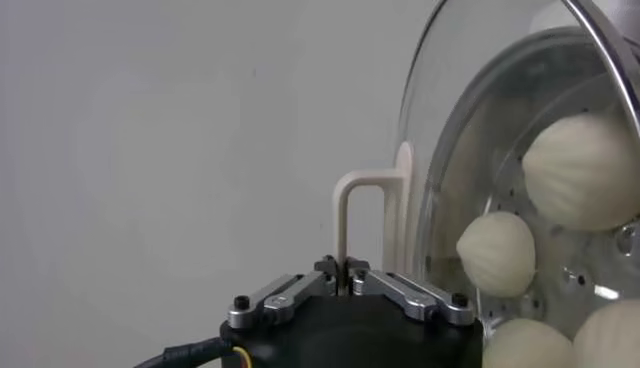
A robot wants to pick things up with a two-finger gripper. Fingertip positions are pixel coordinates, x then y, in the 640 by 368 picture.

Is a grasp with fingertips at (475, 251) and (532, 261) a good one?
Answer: No

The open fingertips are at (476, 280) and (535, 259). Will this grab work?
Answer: Yes

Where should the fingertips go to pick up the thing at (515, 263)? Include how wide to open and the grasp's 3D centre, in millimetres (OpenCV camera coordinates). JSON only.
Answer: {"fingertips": [[494, 205], [496, 303]], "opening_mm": 89, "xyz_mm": [159, 61, 301]}

